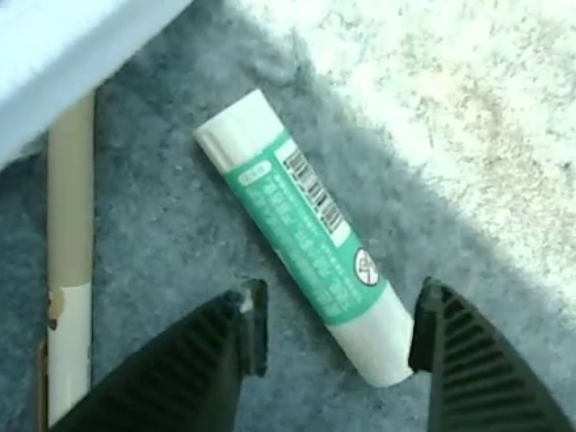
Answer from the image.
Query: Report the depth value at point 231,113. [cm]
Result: The depth is 13.5 centimetres.
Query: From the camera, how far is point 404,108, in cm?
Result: Maybe 15.4 centimetres.
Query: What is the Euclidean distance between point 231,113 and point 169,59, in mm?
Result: Looks like 27 millimetres.
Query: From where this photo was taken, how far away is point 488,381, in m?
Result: About 0.095 metres.
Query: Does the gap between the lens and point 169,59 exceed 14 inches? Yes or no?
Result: No.
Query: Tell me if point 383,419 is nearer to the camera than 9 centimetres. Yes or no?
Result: No.
